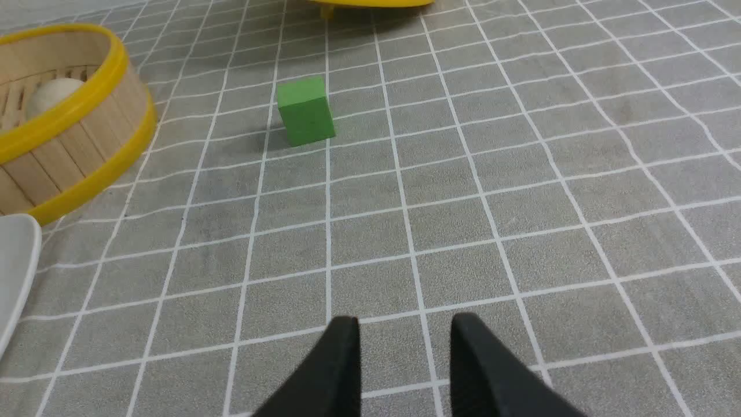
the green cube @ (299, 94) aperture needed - 3.5 cm
